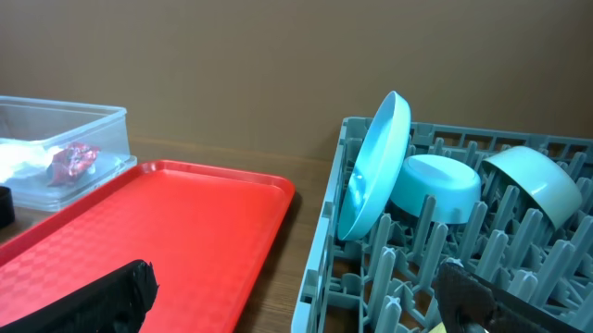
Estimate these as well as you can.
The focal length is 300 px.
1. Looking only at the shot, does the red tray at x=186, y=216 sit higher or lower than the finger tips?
higher
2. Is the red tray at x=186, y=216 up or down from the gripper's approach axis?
down
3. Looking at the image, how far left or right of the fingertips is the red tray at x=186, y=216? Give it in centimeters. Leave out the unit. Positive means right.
-15.6
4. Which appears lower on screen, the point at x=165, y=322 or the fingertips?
the point at x=165, y=322
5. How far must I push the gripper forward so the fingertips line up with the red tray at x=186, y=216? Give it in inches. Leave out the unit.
11.4
